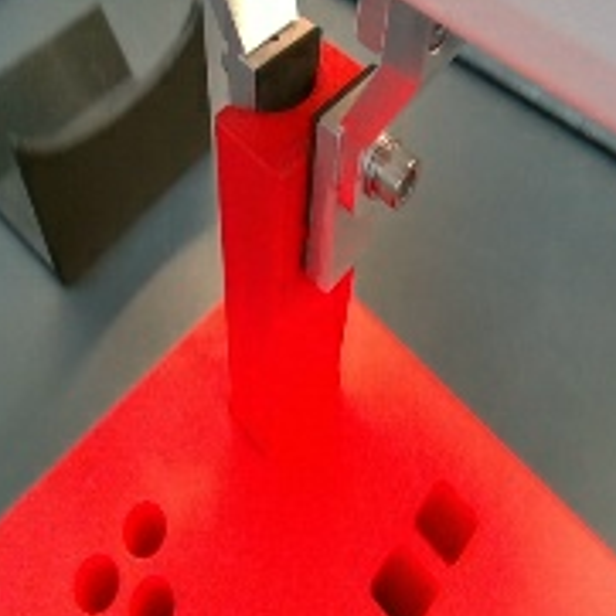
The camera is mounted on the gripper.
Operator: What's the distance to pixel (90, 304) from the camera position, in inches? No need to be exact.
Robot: Maybe 11 in.
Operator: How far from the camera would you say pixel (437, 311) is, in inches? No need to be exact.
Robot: Estimated at 12 in.
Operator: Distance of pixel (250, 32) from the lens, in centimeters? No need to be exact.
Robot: Roughly 12 cm.
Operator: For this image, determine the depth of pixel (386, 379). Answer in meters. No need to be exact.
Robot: Pixel (386, 379) sits about 0.21 m away.
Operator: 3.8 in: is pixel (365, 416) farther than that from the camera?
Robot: yes
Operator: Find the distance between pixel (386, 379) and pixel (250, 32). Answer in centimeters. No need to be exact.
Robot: Estimated: 12 cm.
